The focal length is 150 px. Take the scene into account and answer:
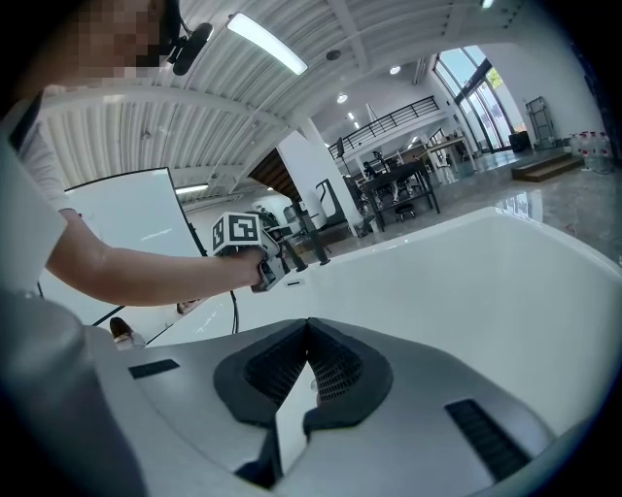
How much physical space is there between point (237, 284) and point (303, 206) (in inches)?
165.39

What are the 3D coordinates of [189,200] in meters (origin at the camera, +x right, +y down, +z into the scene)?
(-3.501, -1.290, 3.561)

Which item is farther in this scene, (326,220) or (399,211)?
(326,220)

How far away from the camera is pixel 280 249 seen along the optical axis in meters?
0.342

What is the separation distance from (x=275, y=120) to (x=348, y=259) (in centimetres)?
326.6

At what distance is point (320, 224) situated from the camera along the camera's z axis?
356.9cm

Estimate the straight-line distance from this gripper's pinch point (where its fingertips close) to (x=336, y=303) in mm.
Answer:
431

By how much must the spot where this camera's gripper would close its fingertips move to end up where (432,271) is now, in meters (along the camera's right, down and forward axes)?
(0.349, 0.022, 0.223)

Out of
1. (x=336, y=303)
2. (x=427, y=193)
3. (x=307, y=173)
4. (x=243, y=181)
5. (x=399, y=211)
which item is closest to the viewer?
(x=336, y=303)

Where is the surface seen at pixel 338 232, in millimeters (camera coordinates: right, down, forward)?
(658, -252, 3112)

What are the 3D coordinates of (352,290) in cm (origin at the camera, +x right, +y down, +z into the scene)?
(14.5, 15.3, 46.1)

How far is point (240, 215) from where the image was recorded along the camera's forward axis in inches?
10.41

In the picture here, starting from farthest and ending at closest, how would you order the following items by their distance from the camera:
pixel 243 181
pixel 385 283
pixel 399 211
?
pixel 243 181 > pixel 399 211 > pixel 385 283

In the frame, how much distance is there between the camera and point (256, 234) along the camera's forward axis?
27.2 cm

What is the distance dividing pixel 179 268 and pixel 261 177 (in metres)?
4.811

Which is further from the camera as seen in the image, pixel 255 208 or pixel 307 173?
pixel 255 208

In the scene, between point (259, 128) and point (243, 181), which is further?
point (243, 181)

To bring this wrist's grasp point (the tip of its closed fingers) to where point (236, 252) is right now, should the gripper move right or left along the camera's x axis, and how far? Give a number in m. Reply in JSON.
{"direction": "left", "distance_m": 0.129}

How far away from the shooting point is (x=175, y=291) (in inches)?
6.38

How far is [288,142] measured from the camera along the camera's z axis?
3.379 meters

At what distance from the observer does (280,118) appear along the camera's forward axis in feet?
8.217

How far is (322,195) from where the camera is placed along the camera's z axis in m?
3.414

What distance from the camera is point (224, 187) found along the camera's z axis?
401.7 centimetres

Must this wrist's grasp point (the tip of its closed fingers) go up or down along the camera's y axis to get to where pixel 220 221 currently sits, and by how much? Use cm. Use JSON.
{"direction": "up", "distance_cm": 9.5}

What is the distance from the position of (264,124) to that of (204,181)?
6.754ft

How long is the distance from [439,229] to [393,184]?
237.7cm

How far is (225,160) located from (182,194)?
153.4 centimetres
